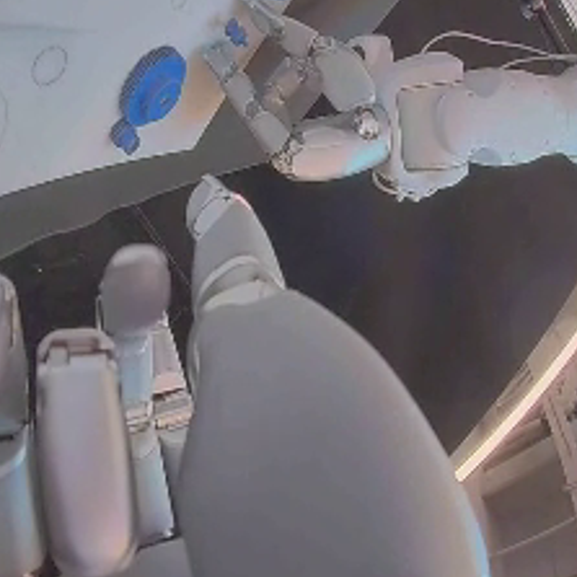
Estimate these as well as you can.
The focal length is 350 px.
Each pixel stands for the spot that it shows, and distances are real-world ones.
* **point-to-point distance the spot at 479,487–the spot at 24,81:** 320 centimeters
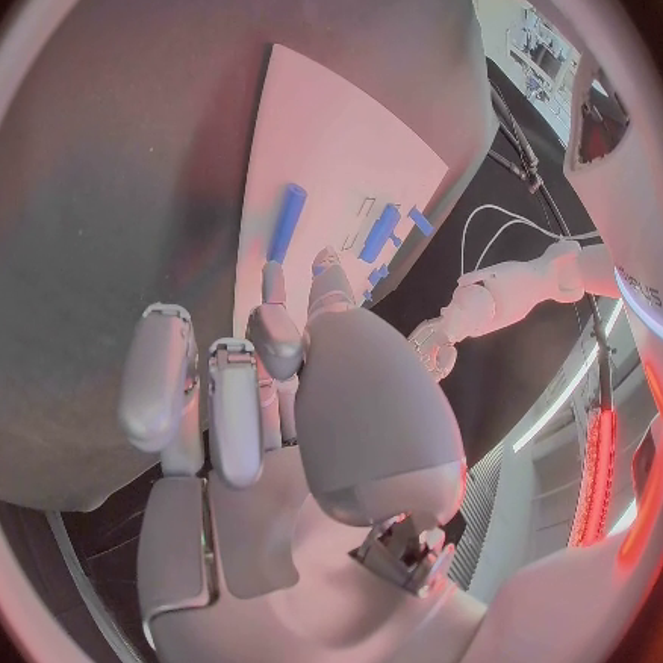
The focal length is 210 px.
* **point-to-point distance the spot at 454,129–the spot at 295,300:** 32 centimeters
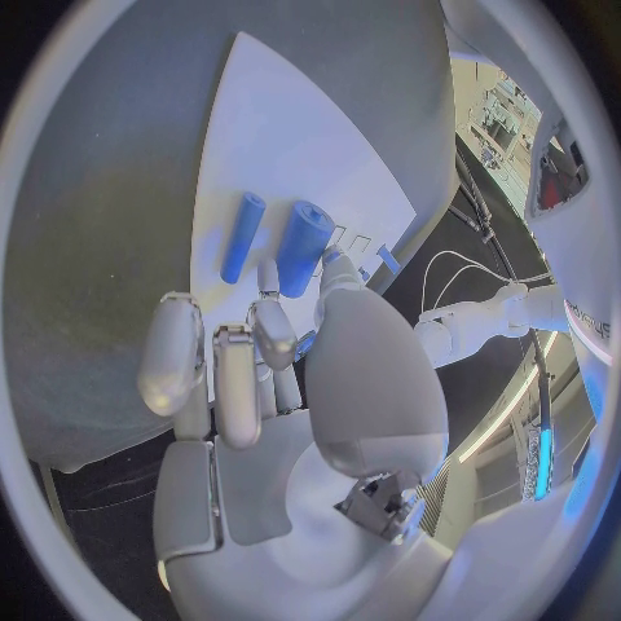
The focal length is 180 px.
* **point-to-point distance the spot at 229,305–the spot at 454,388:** 112 centimeters
